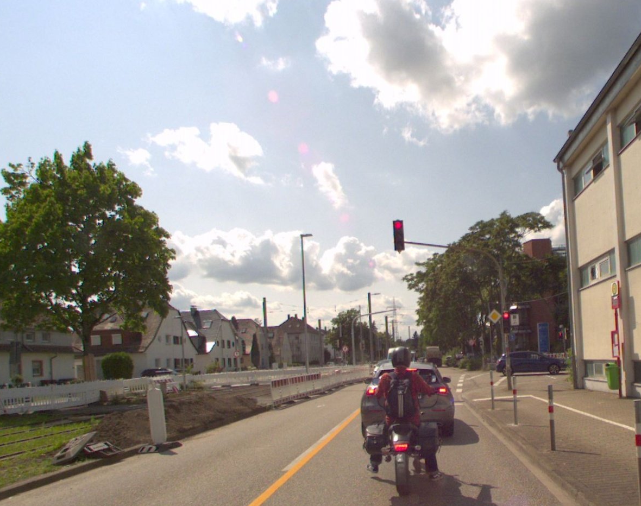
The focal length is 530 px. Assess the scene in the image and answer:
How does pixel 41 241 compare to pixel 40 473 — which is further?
pixel 41 241

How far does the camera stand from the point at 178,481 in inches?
283

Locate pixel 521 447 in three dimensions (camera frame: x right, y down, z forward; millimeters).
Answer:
(3175, 2986, 7533)

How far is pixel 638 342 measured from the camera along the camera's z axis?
12.4 m

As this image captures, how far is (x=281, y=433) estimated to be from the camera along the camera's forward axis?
11.3m

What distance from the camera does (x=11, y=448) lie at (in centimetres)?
1243

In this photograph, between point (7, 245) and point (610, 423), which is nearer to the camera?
point (610, 423)

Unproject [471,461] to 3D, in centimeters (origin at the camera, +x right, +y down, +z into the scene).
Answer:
(217, 292, 694)

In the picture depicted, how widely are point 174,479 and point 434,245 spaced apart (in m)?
14.9

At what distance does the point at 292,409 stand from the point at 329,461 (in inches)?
433

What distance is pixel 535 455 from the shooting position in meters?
6.66

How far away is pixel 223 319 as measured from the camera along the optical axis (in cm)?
8319

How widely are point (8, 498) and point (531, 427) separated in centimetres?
824

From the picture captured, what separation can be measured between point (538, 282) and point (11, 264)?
3942cm

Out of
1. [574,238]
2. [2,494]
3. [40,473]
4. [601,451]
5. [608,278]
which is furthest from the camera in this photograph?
[574,238]

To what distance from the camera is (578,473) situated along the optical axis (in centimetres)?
528

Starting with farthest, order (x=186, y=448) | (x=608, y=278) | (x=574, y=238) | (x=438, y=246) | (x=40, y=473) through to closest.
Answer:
(x=438, y=246) > (x=574, y=238) > (x=608, y=278) > (x=186, y=448) > (x=40, y=473)

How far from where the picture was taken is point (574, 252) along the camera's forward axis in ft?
58.3

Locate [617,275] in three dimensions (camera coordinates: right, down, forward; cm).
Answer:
(827, 51, 1352)

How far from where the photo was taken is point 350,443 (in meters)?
9.06

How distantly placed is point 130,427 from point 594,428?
9233 millimetres

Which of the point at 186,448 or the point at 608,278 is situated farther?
the point at 608,278

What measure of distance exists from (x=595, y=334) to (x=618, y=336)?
115 inches
